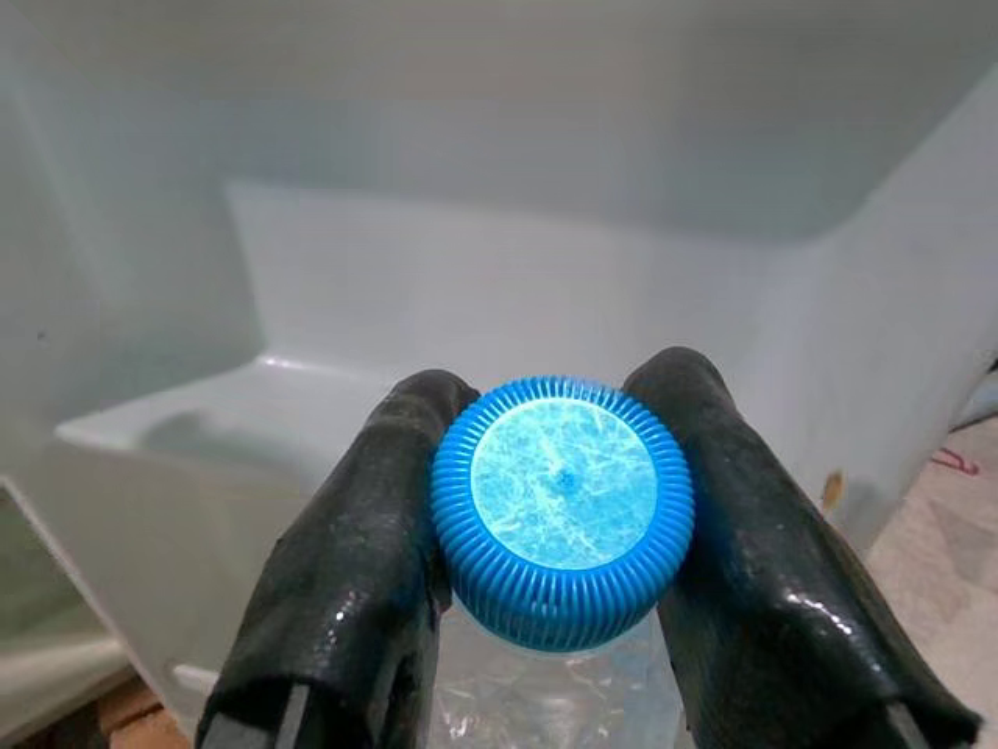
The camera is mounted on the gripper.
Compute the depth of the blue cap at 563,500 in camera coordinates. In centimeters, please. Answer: 6.8
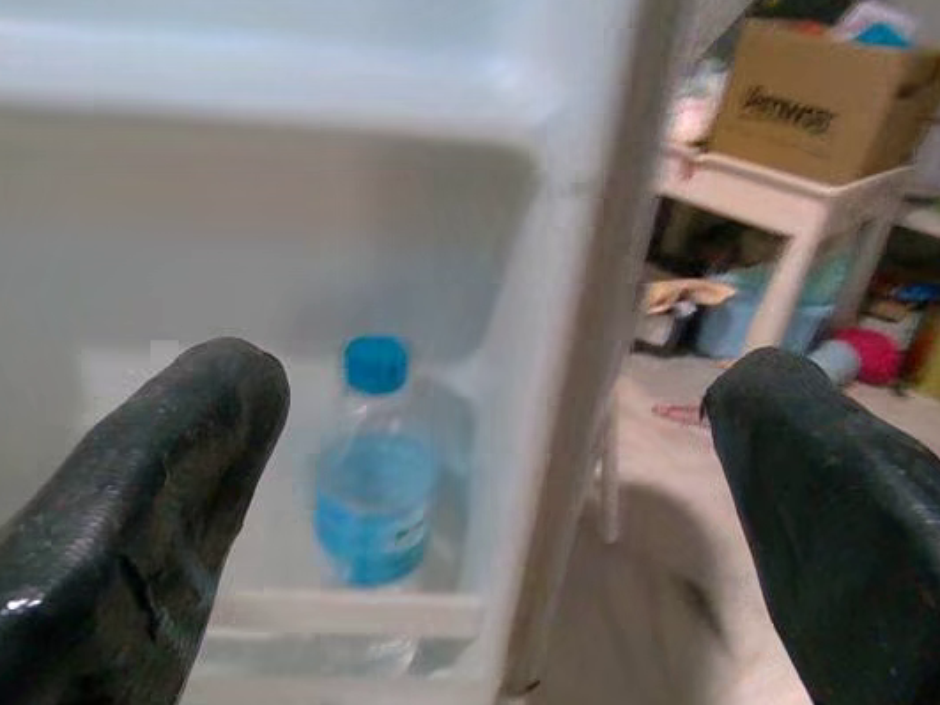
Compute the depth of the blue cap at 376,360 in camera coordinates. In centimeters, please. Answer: 29.9
